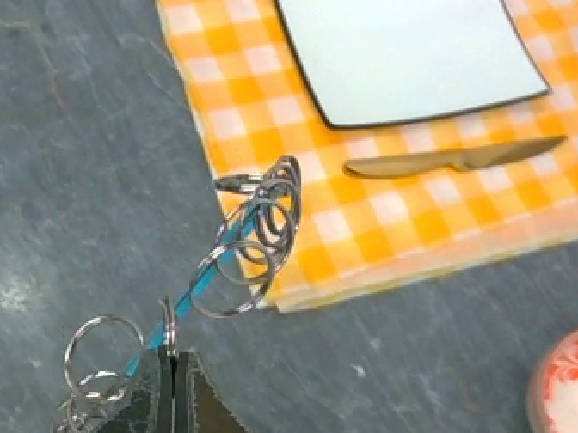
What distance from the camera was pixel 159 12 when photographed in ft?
1.823

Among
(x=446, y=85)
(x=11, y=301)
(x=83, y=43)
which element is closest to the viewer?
(x=11, y=301)

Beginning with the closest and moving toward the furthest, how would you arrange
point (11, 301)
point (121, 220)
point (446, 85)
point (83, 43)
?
point (11, 301), point (121, 220), point (83, 43), point (446, 85)

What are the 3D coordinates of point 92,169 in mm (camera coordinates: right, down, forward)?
(-147, -36, 492)

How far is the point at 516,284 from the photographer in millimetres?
572

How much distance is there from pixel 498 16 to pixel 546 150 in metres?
0.128

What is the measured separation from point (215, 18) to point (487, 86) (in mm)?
238

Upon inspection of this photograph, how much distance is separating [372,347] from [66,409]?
0.750 feet

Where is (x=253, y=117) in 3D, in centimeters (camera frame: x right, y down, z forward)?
(-2.9, -7.7, 54.3)

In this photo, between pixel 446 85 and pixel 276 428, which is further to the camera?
pixel 446 85

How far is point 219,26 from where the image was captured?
565mm

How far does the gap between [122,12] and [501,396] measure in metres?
0.425

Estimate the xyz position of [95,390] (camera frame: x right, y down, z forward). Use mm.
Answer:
(-132, 119, 438)

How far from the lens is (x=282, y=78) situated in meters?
0.565

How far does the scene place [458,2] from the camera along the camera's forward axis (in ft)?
2.100

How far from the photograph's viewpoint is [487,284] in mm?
564

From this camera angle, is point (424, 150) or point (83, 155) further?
point (424, 150)

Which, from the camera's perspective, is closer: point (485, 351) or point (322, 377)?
point (322, 377)

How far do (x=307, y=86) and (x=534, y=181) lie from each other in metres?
0.211

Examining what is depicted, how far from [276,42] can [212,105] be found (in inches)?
3.33

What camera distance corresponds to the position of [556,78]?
65.8 cm

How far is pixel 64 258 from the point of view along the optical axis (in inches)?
18.14

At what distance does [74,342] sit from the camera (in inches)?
17.40
